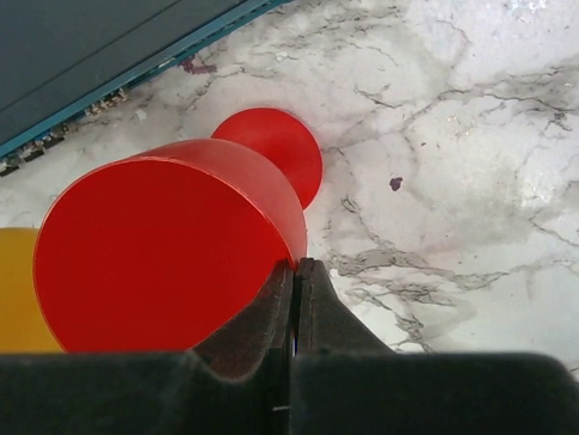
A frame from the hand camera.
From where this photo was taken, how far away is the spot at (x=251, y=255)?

0.186 meters.

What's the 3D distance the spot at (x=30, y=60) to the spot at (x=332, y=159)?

0.182 meters.

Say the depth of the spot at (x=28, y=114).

0.279 meters.

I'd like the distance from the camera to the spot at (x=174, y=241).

0.182 meters.

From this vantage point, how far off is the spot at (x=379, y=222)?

0.309 meters.

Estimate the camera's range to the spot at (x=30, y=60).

0.268 meters.

